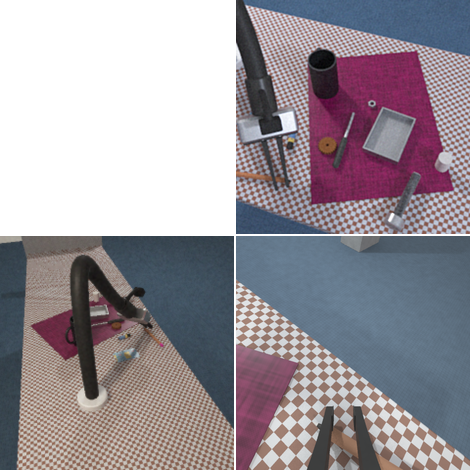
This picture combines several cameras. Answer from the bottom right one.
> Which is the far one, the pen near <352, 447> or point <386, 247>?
point <386, 247>
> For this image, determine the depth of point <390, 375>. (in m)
approximately 1.09 metres
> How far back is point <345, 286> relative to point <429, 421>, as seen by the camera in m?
approximately 0.54 metres
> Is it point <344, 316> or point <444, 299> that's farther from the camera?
point <444, 299>
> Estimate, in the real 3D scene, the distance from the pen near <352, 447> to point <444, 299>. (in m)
approximately 1.86 metres
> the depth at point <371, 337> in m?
approximately 1.23 metres
